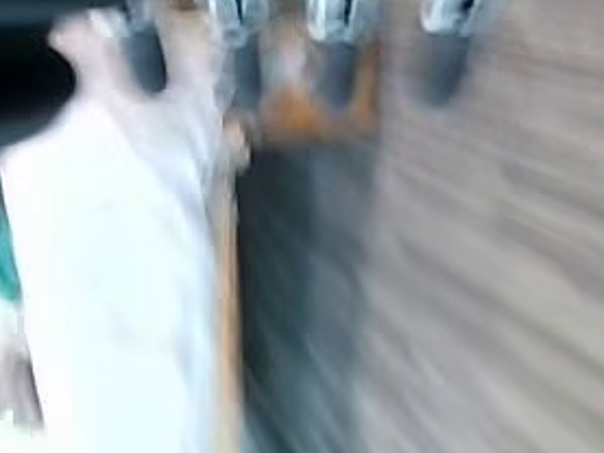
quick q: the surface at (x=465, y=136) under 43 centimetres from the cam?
nope
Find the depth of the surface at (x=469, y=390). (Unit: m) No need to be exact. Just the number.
1.07
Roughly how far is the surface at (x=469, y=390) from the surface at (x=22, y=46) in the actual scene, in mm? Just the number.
1073
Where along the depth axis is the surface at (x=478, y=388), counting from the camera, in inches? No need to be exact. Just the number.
42
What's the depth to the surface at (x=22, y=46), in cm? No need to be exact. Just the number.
8
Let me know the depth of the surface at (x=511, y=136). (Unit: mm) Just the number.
899
